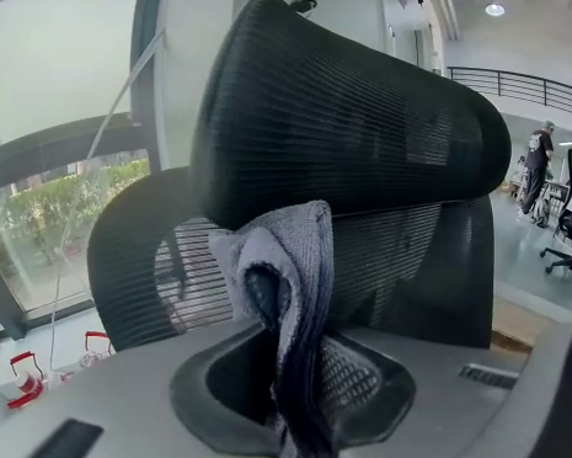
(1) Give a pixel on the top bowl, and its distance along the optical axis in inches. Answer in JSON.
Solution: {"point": null, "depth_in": null}
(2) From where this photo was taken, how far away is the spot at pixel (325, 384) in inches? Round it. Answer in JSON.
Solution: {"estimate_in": 3}
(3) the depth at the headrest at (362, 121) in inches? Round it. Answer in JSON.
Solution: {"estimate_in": 5}
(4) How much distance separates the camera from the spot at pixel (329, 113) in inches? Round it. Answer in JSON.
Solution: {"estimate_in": 4}
